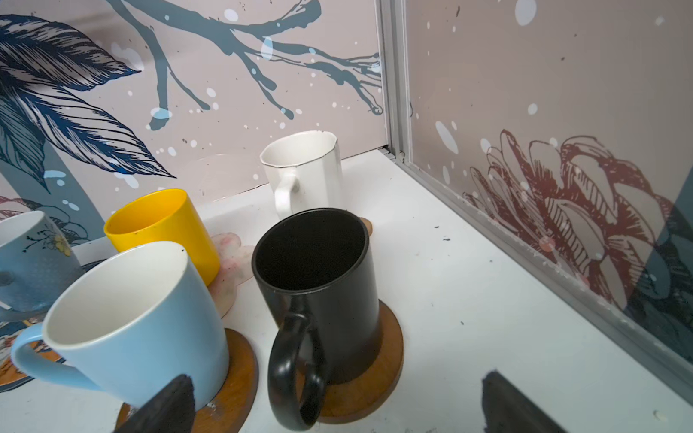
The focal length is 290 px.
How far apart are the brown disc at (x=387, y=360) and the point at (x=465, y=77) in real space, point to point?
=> 13.2 in.
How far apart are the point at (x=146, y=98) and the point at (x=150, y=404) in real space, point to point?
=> 20.4 in.
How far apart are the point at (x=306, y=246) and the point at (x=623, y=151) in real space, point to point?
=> 10.3 in.
